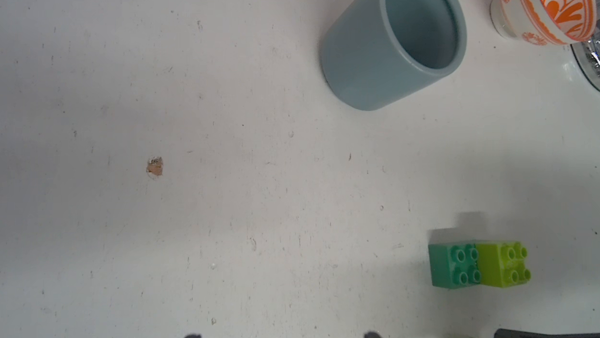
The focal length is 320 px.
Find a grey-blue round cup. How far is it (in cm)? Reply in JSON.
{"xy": [393, 45], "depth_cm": 19.6}
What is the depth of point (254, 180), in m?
0.22
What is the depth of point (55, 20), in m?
0.19
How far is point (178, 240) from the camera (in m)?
0.20
